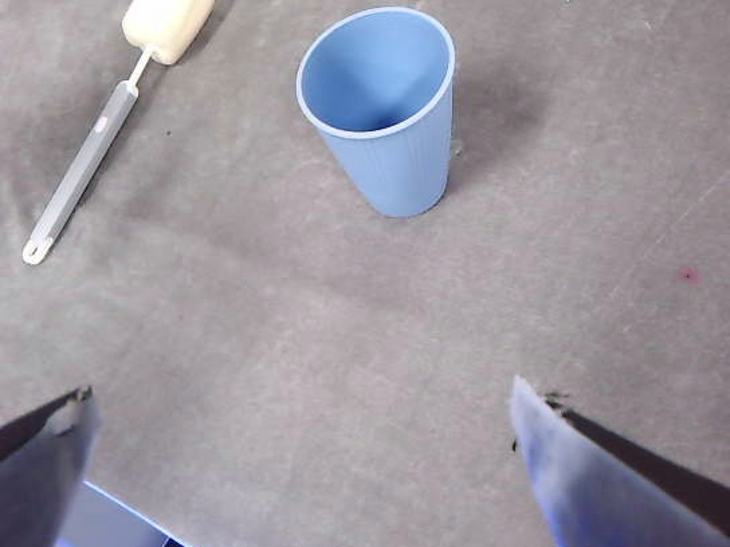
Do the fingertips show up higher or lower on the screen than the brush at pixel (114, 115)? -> lower
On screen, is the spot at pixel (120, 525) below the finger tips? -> yes
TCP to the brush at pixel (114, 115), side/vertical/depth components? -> left 0.16 m, then up 0.02 m, then forward 0.40 m
